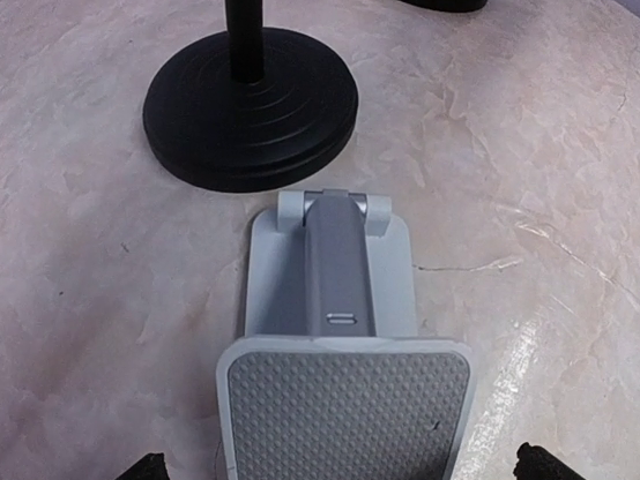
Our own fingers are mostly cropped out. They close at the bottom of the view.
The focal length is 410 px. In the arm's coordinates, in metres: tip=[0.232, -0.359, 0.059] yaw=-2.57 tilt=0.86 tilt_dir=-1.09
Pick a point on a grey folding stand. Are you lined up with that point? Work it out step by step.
Grey folding stand: at (343, 409)
Where the gripper would land if lowered straight down: (340, 475)
Offset right in the image ~ 0.000 m
Offset up in the image ~ 0.018 m
Image right, in the arm's axes = (cos(yaw), sin(yaw)) = (cos(-2.57), sin(-2.57)) = (-0.841, -0.541)
Image up, in the arm's axes = (-sin(yaw), cos(yaw)) = (0.541, -0.841)
Move = offset right * image right + offset up * image up = 0.000 * (-0.841, -0.541) + 0.018 * (0.541, -0.841) = (0.010, -0.015) m
Target = tip + move = (0.232, -0.359) + (0.010, -0.015) = (0.242, -0.374) m
Distance to move = sqrt(0.010**2 + (-0.015)**2) = 0.018 m
Lined up (within 0.02 m)? 0.018 < 0.02, so yes
